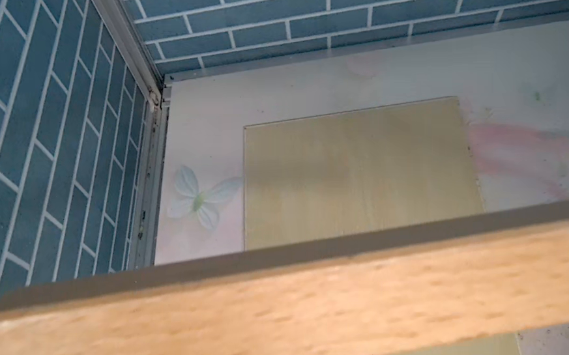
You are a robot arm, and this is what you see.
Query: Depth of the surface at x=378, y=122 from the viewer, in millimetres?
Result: Roughly 655 millimetres
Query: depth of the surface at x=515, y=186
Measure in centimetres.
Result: Roughly 58.9 centimetres
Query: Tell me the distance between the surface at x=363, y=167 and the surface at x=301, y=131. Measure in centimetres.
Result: Roughly 10.6 centimetres
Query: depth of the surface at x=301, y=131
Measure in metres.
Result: Roughly 0.665 metres
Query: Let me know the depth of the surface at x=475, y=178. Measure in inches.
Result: Roughly 23.5 inches
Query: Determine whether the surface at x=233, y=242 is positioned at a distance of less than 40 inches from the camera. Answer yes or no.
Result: Yes
